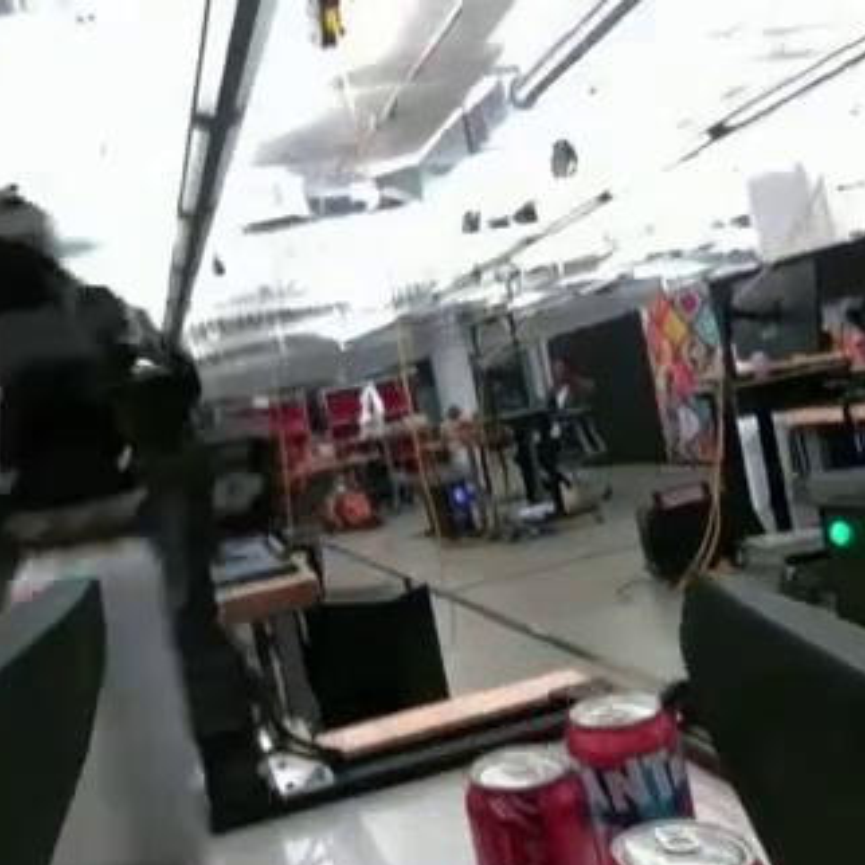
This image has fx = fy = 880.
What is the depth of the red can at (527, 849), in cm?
45.1
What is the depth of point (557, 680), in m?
0.946
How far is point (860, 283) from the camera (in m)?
3.935
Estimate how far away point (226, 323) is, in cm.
543.3
